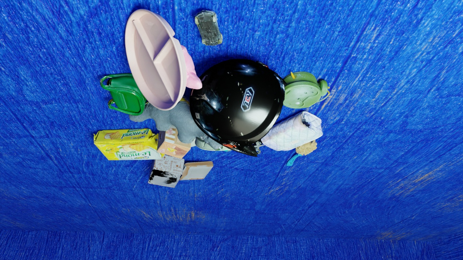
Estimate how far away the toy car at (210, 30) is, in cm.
76.7
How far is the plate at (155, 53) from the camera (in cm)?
76.0
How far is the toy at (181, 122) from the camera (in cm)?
100.1
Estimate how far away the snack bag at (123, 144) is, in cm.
125.3
